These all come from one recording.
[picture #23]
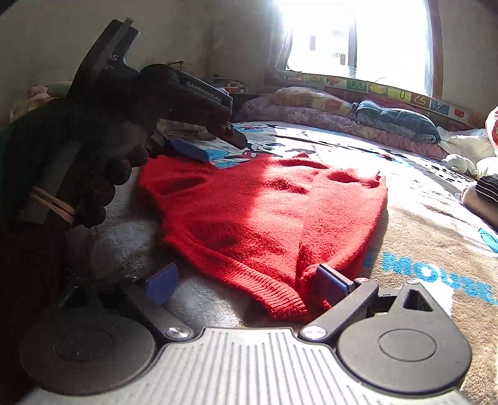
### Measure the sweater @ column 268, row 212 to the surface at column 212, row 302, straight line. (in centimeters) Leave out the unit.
12.6

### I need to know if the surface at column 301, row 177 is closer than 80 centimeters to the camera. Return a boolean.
True

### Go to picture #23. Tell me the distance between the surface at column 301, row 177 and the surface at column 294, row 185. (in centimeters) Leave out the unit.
3.0

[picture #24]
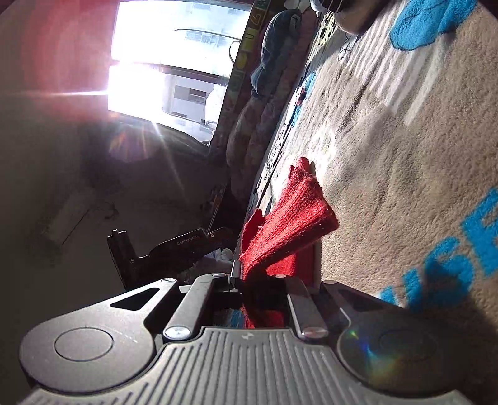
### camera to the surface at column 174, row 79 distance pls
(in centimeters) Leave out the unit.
168.0

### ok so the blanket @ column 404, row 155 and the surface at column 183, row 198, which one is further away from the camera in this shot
surface at column 183, row 198

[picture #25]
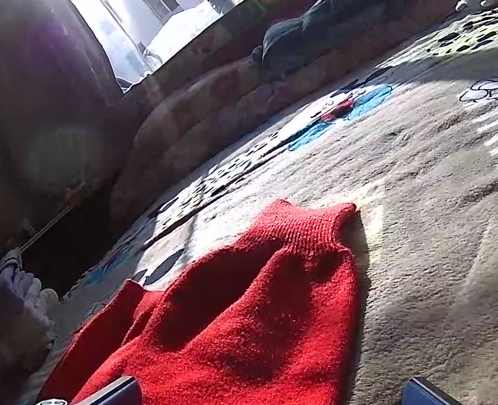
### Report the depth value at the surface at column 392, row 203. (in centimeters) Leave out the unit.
26.8

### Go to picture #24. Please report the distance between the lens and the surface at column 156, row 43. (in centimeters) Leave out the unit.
146.2

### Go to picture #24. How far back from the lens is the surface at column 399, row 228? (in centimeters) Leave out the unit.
10.1

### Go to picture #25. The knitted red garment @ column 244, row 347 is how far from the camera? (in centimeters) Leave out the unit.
18.0

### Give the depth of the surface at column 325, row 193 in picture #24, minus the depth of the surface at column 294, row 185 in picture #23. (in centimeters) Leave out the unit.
-9.4

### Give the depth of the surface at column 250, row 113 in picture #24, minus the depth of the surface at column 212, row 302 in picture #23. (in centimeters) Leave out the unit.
118.1

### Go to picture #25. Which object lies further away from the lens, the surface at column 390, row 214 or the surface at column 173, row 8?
surface at column 173, row 8

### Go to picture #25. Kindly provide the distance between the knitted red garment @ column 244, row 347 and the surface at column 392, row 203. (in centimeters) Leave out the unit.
14.4

